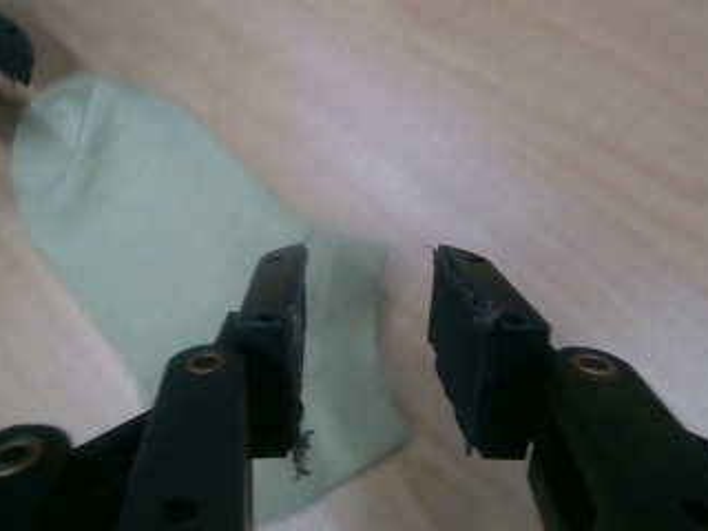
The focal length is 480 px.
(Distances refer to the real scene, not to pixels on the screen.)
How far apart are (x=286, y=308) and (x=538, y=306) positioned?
0.106 metres

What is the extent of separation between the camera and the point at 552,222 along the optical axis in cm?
16.9

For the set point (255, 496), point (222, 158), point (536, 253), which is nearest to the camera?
point (255, 496)

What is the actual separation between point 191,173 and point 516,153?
0.122 m

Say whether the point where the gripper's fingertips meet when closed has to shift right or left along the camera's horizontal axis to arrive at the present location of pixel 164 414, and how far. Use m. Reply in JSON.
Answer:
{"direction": "left", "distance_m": 0.026}

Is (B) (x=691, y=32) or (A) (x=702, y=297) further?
(B) (x=691, y=32)

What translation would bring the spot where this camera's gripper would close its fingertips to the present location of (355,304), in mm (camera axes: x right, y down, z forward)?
(-1, 7, 50)

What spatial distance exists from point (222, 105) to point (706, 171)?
179 millimetres

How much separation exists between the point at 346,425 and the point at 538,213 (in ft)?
0.317

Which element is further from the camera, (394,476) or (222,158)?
(222,158)

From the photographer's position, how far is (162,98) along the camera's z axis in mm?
198

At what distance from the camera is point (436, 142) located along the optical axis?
182 millimetres

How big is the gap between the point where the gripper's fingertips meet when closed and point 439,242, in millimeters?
64

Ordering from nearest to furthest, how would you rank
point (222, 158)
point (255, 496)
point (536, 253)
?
point (255, 496) < point (536, 253) < point (222, 158)

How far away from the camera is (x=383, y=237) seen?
0.170 metres

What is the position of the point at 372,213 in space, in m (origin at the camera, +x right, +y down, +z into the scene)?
(0.006, -0.019, 0.174)

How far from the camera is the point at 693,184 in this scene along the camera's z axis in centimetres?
17.1

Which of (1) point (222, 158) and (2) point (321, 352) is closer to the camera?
(2) point (321, 352)

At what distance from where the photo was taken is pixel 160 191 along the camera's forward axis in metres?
0.182

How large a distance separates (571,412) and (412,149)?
0.133 m

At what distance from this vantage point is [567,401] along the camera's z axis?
6.6 cm

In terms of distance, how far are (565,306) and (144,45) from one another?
0.663 ft

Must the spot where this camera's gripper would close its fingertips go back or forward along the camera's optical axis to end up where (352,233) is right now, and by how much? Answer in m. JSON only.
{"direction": "forward", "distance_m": 0.059}

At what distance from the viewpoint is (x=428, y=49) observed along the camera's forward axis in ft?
0.644

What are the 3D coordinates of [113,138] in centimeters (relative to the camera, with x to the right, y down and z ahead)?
(-9.9, -5.3, 19.2)

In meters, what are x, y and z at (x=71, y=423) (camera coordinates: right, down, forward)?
(-0.095, 0.053, 0.155)

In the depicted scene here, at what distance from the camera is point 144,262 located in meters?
0.171
